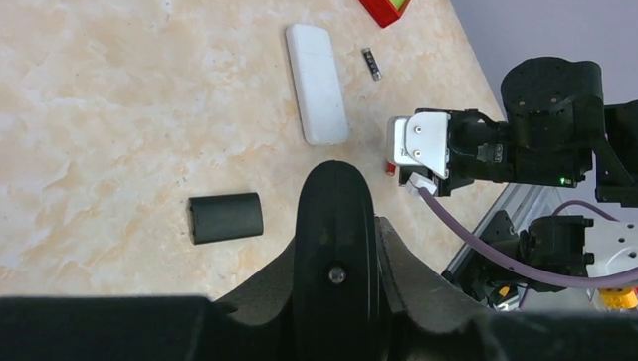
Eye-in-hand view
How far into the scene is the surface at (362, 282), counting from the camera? I'd say 0.07 m.
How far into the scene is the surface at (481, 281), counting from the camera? I'd say 0.57 m.
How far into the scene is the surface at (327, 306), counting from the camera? I'd say 0.07 m.
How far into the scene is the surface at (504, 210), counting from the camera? I'd say 0.66 m.
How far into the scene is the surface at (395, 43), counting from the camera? I'd say 0.59 m.
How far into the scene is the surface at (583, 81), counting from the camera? I'd say 0.30 m.
